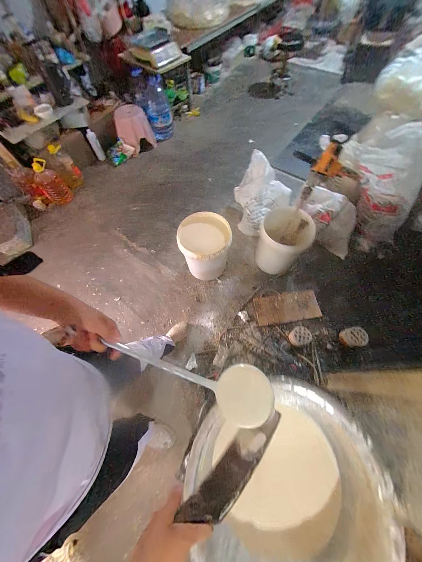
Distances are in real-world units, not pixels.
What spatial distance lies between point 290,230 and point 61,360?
1.301 metres

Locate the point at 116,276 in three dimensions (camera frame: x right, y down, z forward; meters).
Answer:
(-0.653, -0.026, 1.396)

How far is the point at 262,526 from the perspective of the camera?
47.2cm

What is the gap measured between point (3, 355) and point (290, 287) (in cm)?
134.3

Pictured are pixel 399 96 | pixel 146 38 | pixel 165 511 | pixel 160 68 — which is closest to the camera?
pixel 165 511

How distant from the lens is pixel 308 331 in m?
1.110

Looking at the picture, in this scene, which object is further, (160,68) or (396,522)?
(160,68)

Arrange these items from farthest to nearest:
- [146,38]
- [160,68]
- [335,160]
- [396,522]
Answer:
[160,68] > [146,38] > [335,160] > [396,522]

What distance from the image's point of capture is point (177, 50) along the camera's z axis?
5.237 ft

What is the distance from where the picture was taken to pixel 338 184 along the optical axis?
1.275m

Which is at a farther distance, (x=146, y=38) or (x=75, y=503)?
(x=146, y=38)

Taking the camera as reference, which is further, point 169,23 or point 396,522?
point 169,23

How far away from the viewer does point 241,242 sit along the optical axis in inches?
59.13

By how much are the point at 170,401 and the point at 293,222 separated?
1245 millimetres

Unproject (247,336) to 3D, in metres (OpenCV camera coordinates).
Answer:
(0.219, 0.331, 1.186)

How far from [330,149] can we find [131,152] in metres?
1.526

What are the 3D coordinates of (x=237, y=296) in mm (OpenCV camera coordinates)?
(174, 108, 1316)

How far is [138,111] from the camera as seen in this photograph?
63.15 inches

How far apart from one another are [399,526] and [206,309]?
1.020 meters

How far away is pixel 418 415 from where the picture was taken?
18.97 inches

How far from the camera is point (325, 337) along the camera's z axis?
116.5cm

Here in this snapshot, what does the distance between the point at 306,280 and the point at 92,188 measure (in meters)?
1.618

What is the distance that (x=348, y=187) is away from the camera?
1.279 m
